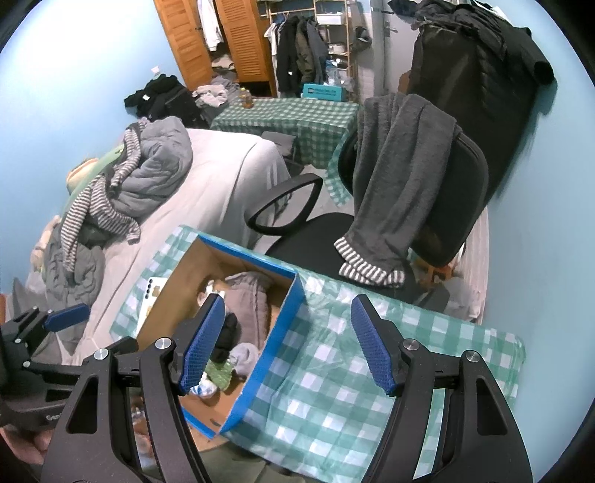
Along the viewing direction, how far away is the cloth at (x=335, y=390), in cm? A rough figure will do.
34
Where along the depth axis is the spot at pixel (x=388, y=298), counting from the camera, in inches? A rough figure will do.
17
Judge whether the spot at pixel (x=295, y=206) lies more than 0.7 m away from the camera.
Yes.
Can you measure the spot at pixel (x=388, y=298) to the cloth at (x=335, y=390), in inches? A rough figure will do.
8
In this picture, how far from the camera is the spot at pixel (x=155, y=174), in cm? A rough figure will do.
97
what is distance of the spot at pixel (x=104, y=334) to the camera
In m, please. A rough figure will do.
0.72
